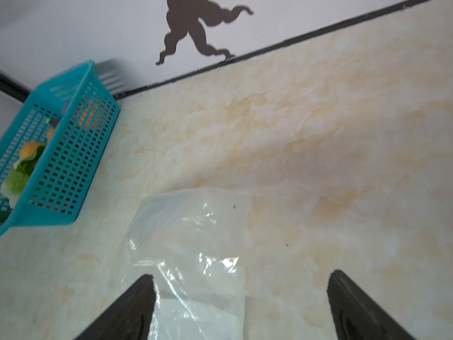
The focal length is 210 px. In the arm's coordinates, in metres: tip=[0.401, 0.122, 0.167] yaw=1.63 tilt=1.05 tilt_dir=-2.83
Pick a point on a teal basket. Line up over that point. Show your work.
Teal basket: pixel (51, 210)
Where the gripper would land: (298, 289)
Offset right in the image ≈ -0.410 m
Offset up in the image ≈ 0.121 m
Image right, in the arm's axes = (cos(yaw), sin(yaw)) = (cos(1.63), sin(1.63)) = (-0.059, 0.998)
Image up, in the arm's axes = (-sin(yaw), cos(yaw)) = (-0.998, -0.059)
Move = offset right × image right + offset up × image up = -0.410 × (-0.059, 0.998) + 0.121 × (-0.998, -0.059) = (-0.097, -0.416) m
Goal = tip + move = (0.401, 0.122) + (-0.097, -0.416) = (0.304, -0.294) m
Distance to move = √((-0.097)² + (-0.416)²) = 0.427 m
Lined up to begin with (within 0.02 m)? 0.427 ≥ 0.02, so no
